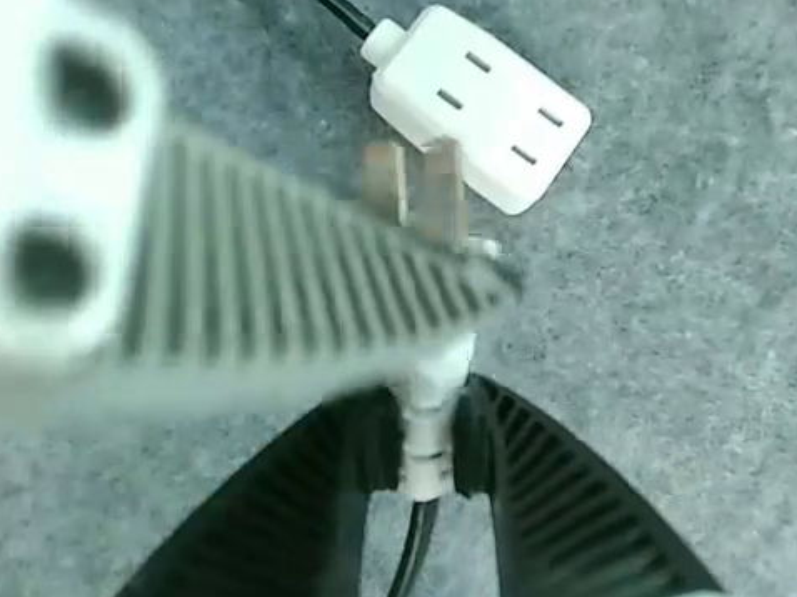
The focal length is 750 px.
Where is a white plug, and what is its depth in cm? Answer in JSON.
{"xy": [447, 79], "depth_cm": 17.9}
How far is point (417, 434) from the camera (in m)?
0.119
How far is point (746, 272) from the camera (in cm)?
20.4
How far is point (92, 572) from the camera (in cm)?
19.6
